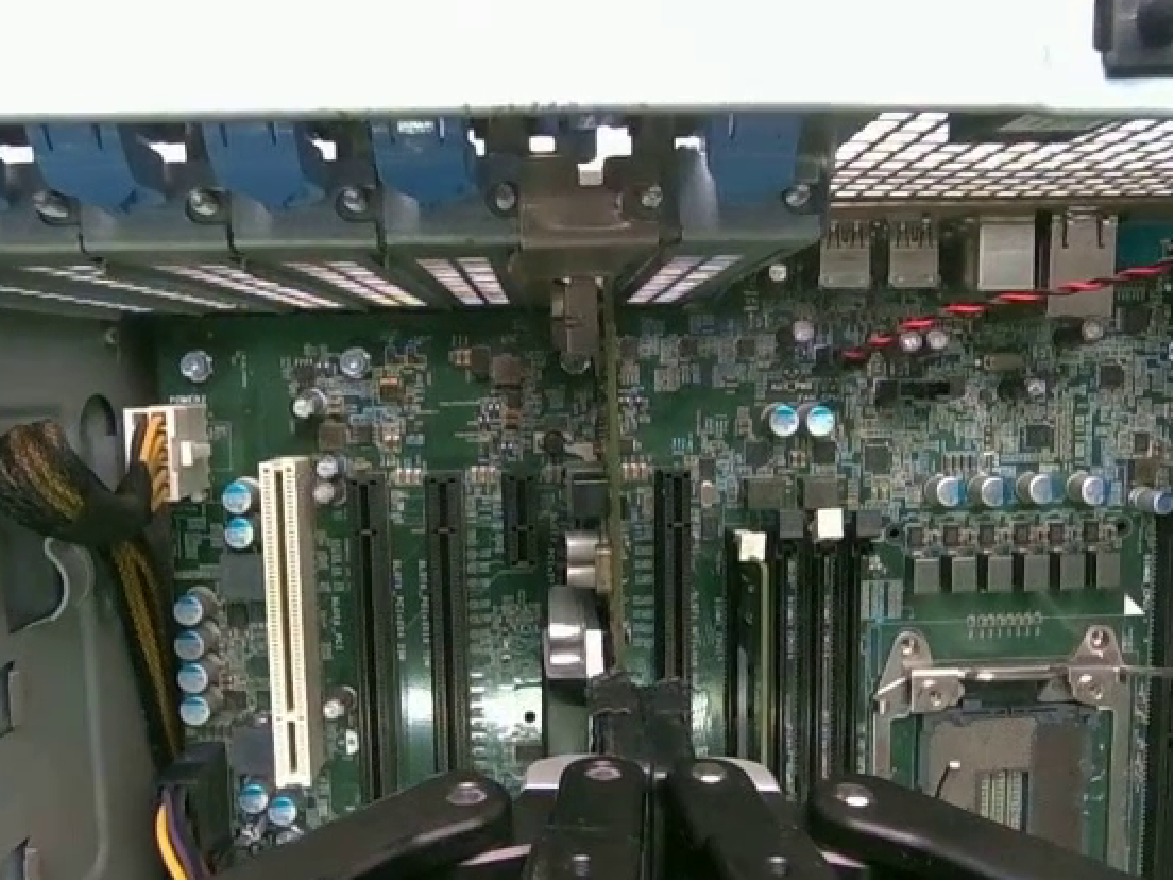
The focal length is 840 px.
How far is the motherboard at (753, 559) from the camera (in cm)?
23.5
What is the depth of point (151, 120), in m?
0.075
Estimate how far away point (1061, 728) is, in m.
0.237
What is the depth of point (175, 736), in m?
0.223
